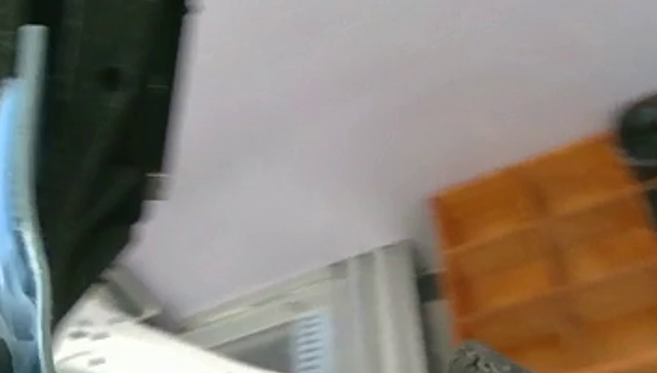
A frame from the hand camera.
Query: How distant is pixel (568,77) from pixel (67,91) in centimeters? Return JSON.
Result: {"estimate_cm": 61.2}
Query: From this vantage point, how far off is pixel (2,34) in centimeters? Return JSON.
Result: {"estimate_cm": 19.1}
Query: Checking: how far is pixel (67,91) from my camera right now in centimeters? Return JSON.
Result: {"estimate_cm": 19.9}
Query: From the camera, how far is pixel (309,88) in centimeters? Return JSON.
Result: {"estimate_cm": 74.0}
